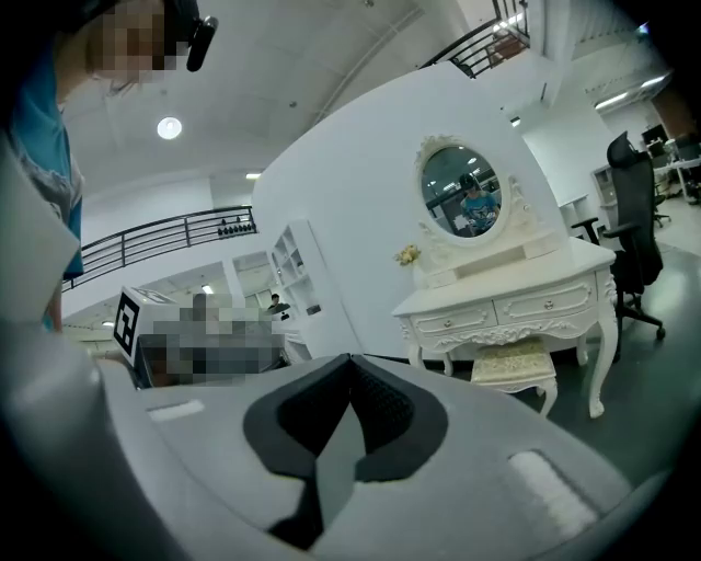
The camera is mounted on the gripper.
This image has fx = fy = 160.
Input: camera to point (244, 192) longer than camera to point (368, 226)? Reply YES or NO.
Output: YES.
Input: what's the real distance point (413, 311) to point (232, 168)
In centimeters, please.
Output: 527
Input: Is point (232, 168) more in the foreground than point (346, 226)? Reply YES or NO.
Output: NO.
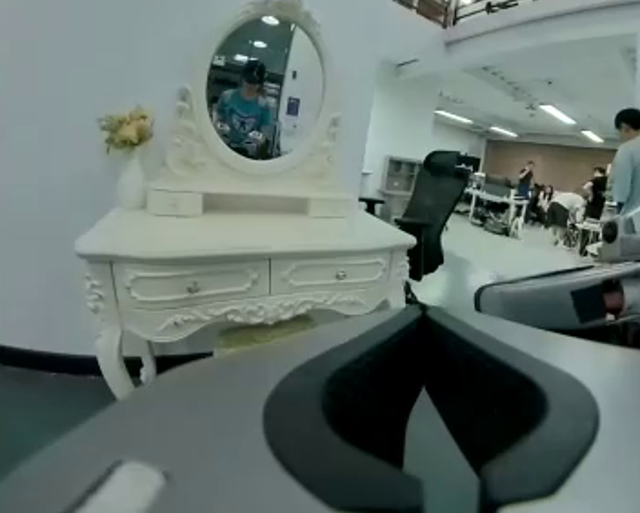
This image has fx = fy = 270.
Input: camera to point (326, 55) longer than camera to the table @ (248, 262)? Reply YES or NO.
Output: YES.
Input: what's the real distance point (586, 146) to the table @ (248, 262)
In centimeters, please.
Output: 609
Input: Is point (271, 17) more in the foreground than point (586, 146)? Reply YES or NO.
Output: YES.
